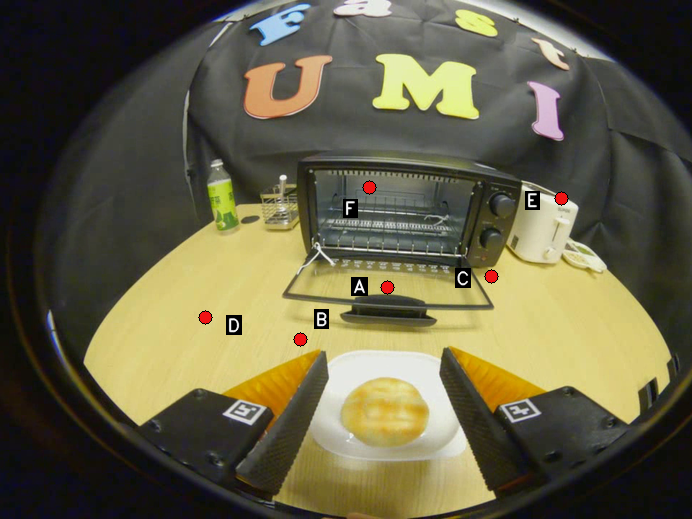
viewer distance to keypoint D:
30 cm
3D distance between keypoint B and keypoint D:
16 cm
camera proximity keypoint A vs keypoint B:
keypoint B
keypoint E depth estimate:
33 cm
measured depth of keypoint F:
52 cm
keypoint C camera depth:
36 cm
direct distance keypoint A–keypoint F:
30 cm
